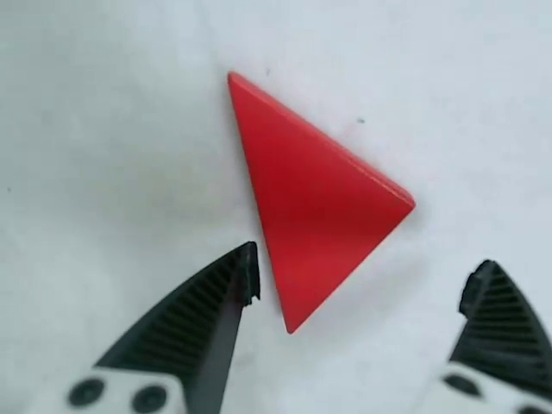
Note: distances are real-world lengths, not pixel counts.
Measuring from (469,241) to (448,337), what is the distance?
0.044m

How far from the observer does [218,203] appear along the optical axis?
12.8 centimetres

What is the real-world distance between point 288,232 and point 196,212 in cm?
3.2

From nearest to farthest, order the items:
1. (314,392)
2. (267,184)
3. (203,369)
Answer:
(203,369)
(267,184)
(314,392)

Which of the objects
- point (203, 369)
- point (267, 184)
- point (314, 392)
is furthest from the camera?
point (314, 392)

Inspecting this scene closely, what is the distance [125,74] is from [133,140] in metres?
0.019

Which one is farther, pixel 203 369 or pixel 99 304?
pixel 99 304

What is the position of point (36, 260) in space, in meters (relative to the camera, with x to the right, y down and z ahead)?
(-0.092, 0.020, 0.144)

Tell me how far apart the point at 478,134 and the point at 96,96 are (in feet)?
0.372

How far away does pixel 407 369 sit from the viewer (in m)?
0.159

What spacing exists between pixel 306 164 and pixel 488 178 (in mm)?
58

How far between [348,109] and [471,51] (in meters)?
0.036

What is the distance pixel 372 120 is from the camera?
0.375ft

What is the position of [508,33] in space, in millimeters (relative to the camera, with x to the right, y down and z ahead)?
(59, -46, 103)

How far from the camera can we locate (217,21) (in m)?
0.104

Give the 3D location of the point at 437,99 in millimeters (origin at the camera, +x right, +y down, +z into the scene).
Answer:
(43, -31, 112)

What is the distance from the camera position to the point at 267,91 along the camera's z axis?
0.112m

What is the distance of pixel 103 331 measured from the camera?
15.8cm

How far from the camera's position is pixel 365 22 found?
4.05 inches

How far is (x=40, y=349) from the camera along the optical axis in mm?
167

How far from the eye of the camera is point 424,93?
0.111 metres

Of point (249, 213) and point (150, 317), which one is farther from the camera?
point (249, 213)

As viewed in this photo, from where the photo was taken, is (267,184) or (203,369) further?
(267,184)
